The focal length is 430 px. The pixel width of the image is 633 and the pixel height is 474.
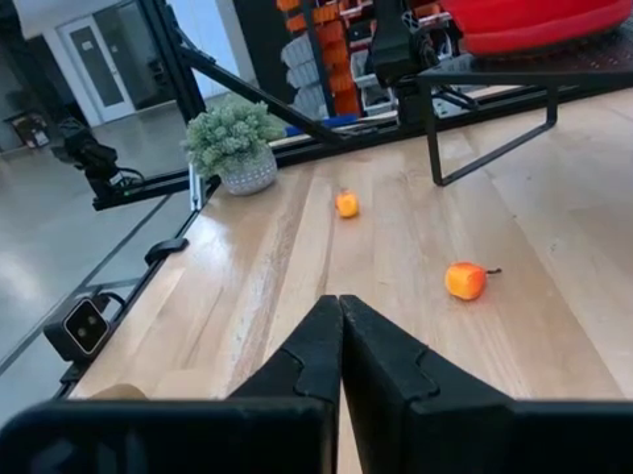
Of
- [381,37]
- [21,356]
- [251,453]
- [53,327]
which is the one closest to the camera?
[251,453]

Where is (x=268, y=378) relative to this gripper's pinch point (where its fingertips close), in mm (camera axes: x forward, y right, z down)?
(-46, -12, 2)

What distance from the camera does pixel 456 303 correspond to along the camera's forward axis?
13.71 inches

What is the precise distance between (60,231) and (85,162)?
319.6 cm

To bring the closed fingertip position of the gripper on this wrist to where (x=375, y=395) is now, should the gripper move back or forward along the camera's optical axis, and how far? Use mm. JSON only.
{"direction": "back", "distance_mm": 37}

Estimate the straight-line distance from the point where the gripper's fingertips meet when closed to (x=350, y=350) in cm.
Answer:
2.4

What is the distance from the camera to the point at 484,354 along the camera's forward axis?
29.7cm

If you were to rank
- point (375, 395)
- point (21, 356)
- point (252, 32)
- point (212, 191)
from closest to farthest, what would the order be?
point (375, 395) → point (212, 191) → point (21, 356) → point (252, 32)

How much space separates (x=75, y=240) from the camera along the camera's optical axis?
10.354 feet

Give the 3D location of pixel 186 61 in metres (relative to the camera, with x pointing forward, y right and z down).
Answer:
(0.677, -0.211, -0.284)

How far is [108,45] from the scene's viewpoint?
4825 mm

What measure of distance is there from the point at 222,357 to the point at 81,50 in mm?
5597

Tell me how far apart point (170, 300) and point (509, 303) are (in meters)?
0.339

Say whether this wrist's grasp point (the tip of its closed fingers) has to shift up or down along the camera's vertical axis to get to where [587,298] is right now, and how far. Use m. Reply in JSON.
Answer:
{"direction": "down", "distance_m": 0.025}

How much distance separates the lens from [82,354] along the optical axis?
0.396 meters

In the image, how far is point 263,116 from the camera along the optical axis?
0.646 m

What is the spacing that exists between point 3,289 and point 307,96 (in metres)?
2.433

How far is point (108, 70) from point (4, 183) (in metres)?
2.219

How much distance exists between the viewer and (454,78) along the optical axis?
43.3 cm

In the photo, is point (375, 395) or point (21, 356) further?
point (21, 356)

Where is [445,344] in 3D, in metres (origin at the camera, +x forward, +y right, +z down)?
(0.315, 0.093, 0.078)

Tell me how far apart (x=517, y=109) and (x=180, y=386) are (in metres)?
0.623

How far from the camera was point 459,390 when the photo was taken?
0.061 meters

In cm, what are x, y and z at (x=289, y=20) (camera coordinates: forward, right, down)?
(270.9, -17.7, -138.2)

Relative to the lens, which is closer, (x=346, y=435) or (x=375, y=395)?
(x=375, y=395)

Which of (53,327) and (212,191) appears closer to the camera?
(53,327)

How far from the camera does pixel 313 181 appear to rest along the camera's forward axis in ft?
2.168
